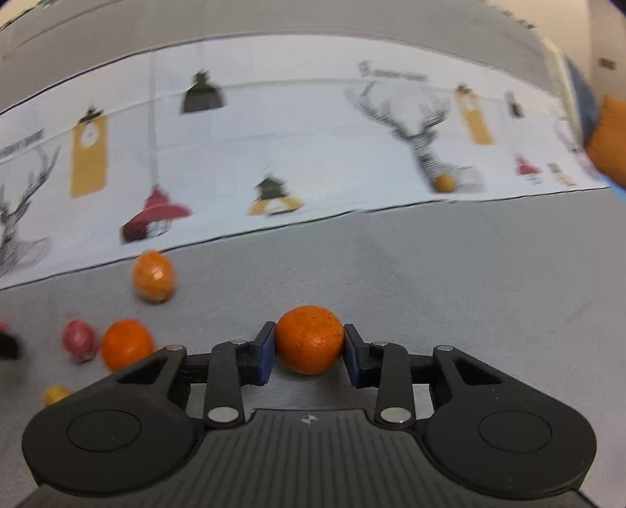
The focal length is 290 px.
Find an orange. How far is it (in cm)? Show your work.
Location: (309, 334)
Edges: (309, 305), (309, 374)
Size in the image = 374 - 305 = 69 px
Physical size ~ 3.2 cm
Distance = focal length * physical size / size in the image = 290 * 3.2 / 69 = 13.4 cm
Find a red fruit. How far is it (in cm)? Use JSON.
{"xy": [79, 337], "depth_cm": 14.5}
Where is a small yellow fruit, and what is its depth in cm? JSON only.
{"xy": [444, 184], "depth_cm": 36.4}
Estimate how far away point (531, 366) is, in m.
0.136
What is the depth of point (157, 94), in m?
0.302
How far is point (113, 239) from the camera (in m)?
0.269
